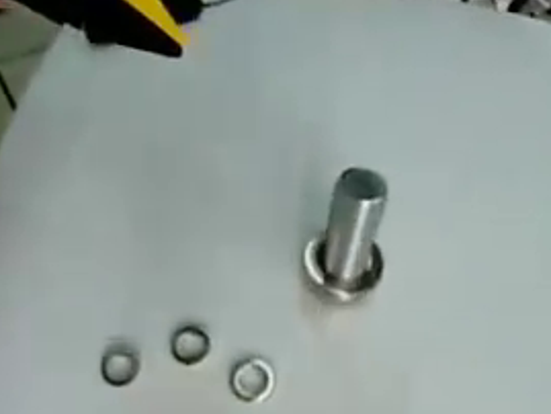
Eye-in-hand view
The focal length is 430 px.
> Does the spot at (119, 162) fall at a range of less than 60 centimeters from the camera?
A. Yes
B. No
A
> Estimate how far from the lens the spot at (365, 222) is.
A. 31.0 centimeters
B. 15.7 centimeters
B
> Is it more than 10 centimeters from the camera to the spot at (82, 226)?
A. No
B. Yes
B
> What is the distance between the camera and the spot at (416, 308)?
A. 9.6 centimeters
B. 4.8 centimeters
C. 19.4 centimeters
C
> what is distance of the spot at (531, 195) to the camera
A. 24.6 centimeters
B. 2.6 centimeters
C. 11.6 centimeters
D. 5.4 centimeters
A
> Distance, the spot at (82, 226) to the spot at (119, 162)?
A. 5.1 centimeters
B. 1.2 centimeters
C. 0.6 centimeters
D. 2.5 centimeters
A
